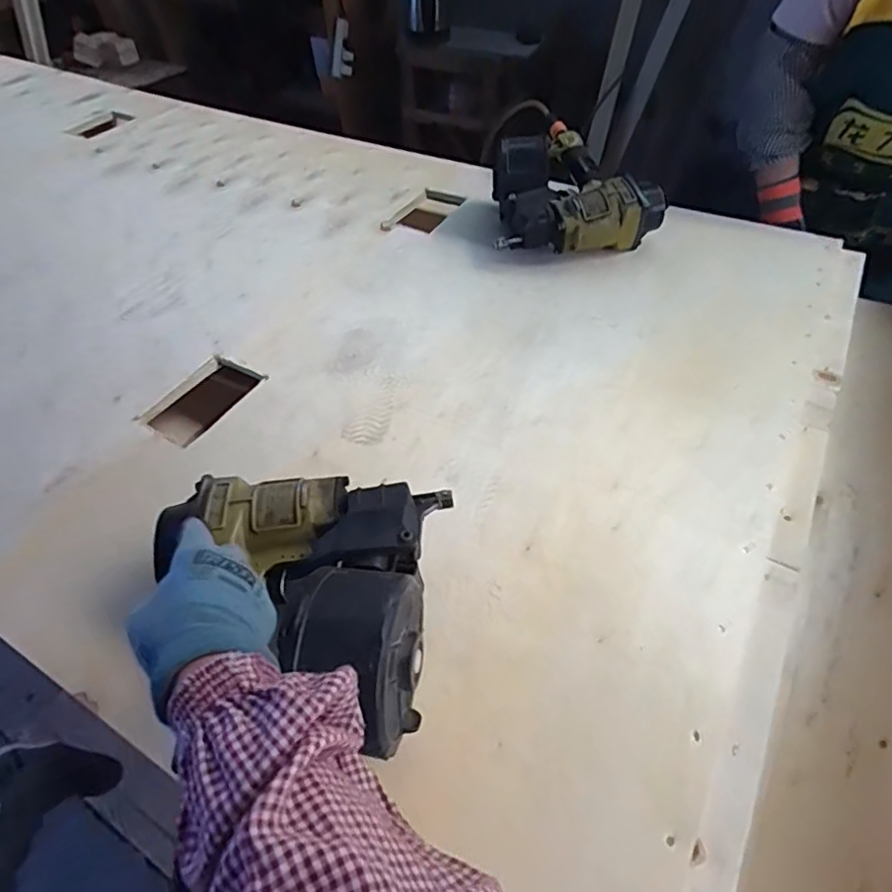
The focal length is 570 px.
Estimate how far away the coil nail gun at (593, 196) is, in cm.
98.4
